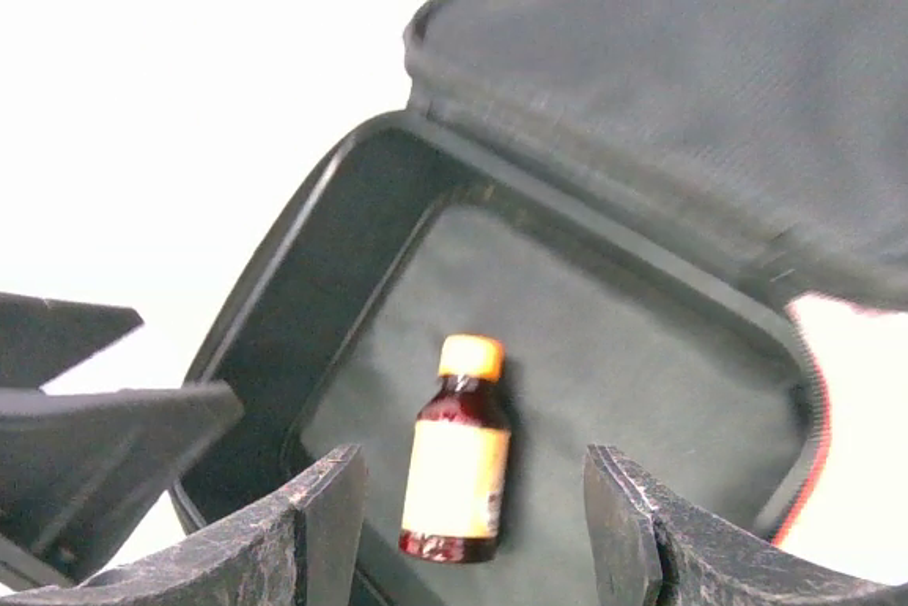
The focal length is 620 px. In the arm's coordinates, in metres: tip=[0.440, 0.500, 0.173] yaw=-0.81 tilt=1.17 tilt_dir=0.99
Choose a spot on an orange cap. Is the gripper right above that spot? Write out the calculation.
Orange cap: at (469, 354)
Where the gripper would land: (639, 488)
Gap right in the picture ≈ -0.069 m
Gap up in the picture ≈ 0.064 m
Picture right, in the arm's axes = (cos(yaw), sin(yaw)) = (cos(-0.81), sin(-0.81)) = (0.689, -0.724)
Picture up, in the arm's axes = (-sin(yaw), cos(yaw)) = (0.724, 0.689)
Move = gap right × picture right + gap up × picture up = -0.069 × (0.689, -0.724) + 0.064 × (0.724, 0.689) = (-0.001, 0.094) m
Goal = tip + move = (0.440, 0.500) + (-0.001, 0.094) = (0.439, 0.594) m
Length of the move = √((-0.001)² + 0.094²) = 0.094 m
Lined up (within 0.02 m)? 0.094 ≥ 0.02, so no
